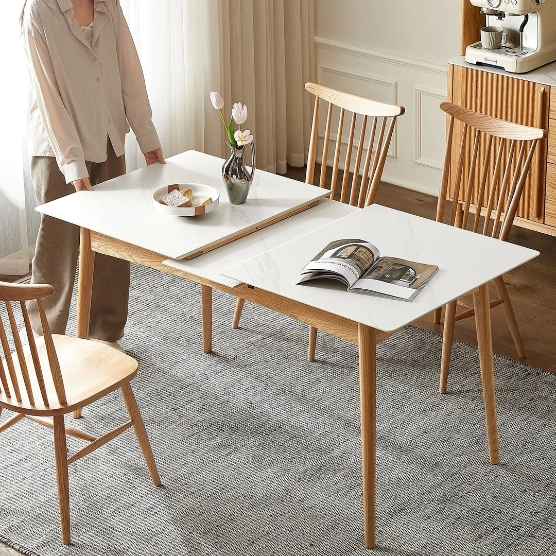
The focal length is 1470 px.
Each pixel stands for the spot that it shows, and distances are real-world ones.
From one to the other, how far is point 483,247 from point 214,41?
12.1 feet

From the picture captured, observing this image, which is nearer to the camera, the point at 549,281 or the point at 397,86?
the point at 549,281

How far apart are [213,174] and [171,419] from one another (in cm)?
86

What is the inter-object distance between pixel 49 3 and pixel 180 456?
1517mm

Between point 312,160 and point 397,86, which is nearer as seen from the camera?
point 312,160

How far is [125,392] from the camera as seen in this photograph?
4243 millimetres

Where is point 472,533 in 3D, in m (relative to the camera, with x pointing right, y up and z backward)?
(0.55, -0.73, -4.20)

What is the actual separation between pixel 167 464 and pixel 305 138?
449 centimetres

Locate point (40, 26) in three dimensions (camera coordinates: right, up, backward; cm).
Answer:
(-76, 80, -471)

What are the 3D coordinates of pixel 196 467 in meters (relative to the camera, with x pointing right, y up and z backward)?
(-0.26, -0.60, -4.70)

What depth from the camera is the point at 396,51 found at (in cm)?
799

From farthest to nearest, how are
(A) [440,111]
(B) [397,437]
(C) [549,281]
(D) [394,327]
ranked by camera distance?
(A) [440,111]
(C) [549,281]
(B) [397,437]
(D) [394,327]

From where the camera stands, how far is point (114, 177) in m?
5.40

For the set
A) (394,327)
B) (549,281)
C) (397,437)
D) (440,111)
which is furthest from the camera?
(440,111)

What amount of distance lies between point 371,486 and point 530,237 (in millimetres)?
3376

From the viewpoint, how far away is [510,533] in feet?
13.8

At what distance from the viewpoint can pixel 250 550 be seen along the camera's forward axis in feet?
13.5

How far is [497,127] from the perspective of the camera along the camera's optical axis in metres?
5.07

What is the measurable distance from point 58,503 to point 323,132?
4930 millimetres

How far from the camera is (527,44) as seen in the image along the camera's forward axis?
643cm

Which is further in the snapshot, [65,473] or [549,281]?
[549,281]

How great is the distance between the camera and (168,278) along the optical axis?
6752 mm

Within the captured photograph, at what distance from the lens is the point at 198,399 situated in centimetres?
528
